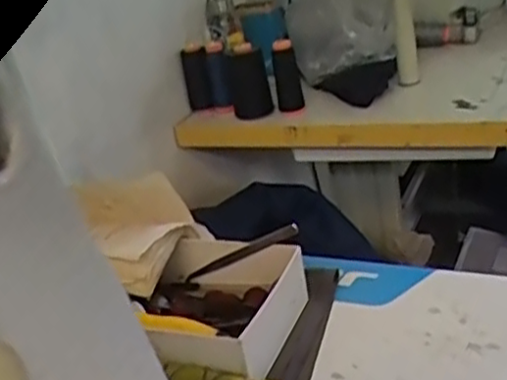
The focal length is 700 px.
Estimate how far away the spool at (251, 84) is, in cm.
106.6
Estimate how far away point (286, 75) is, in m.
1.027
